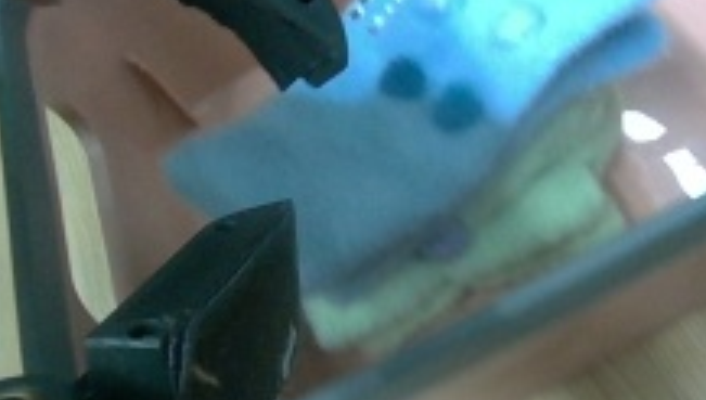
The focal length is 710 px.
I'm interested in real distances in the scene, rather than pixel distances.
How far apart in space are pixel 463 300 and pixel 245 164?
0.074m

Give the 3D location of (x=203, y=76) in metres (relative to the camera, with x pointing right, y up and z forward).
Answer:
(-0.058, 0.049, 0.298)

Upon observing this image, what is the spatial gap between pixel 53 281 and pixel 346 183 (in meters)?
0.069

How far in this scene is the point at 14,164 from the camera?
19.5 centimetres

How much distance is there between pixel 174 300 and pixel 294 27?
5.9 centimetres

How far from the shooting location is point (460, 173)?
0.168 m

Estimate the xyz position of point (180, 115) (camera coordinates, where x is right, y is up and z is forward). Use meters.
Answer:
(-0.066, 0.033, 0.293)

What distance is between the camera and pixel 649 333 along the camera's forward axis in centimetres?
19.7

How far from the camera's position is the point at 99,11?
25.9 cm

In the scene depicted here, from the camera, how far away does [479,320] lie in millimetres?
128

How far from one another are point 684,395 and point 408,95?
0.373 feet

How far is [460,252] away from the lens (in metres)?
0.194

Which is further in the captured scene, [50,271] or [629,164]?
[629,164]

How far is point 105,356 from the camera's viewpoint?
0.067 m

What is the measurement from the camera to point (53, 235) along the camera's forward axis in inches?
7.23

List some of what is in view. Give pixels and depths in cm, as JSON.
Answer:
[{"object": "blue-and-grey fabric", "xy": [473, 73], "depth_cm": 17.7}]

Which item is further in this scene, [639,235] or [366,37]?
[366,37]

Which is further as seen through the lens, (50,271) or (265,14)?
(50,271)
